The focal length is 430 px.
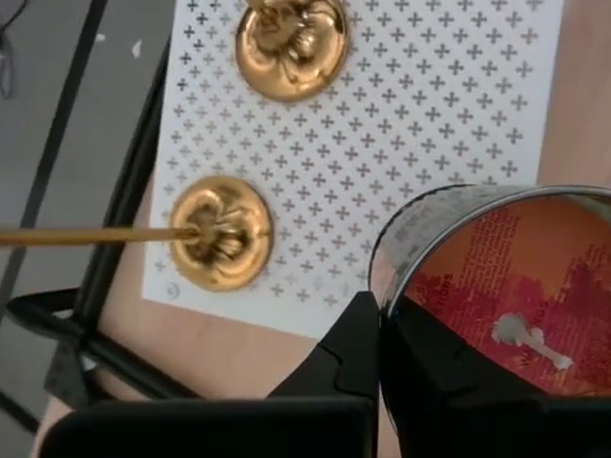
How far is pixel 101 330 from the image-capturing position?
0.461 m

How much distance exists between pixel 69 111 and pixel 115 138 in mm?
247

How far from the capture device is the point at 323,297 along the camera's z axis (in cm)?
22.9

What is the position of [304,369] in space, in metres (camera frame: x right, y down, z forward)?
(0.000, 0.022, 0.066)

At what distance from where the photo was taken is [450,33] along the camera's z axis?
0.206m

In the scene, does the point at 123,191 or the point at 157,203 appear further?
the point at 123,191

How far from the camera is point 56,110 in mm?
1669

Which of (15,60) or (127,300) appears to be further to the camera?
(15,60)

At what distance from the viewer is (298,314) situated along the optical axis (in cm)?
23.4

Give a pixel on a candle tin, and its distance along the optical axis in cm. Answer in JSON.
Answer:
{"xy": [552, 292], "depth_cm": 11.2}

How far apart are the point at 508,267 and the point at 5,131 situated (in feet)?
6.935

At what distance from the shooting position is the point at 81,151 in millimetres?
1622

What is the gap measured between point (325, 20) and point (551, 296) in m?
0.177

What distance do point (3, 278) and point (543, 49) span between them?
2.069 meters

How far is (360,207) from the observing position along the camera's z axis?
223mm

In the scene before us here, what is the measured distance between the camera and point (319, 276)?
23.0 centimetres

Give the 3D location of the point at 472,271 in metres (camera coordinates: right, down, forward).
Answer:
(0.046, 0.012, 0.113)

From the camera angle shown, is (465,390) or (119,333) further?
(119,333)
